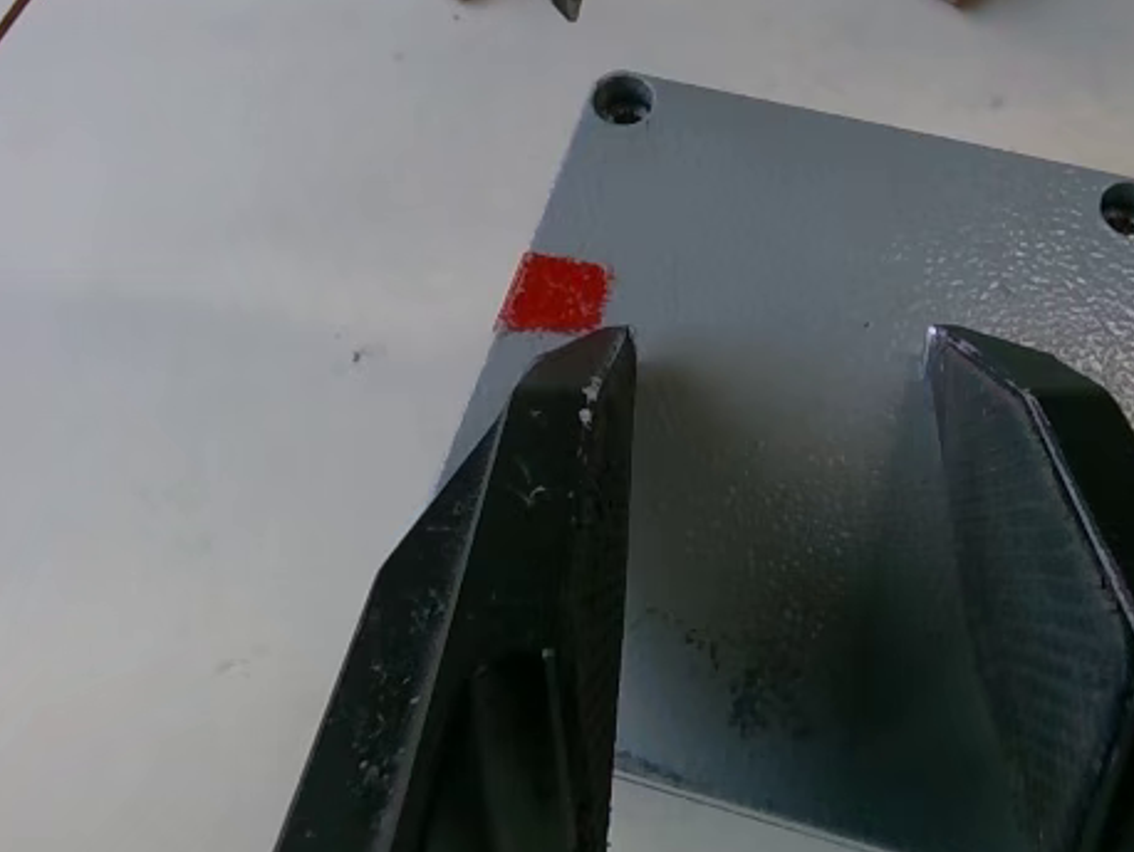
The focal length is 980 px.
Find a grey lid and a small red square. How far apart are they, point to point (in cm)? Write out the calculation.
Grey lid: at (845, 330), depth ~ 10.4 cm
Small red square: at (553, 291), depth ~ 10.7 cm
Difference across the image ~ 3.2 cm
Depth difference = 10.7 - 10.4 = 0.3 cm
Total distance = sqrt(difference across the image**2 + depth difference**2) = sqrt(3.2**2 + 0.3**2) = 3.2 cm
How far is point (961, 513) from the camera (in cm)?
8.8
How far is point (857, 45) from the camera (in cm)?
19.4
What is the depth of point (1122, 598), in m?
0.060
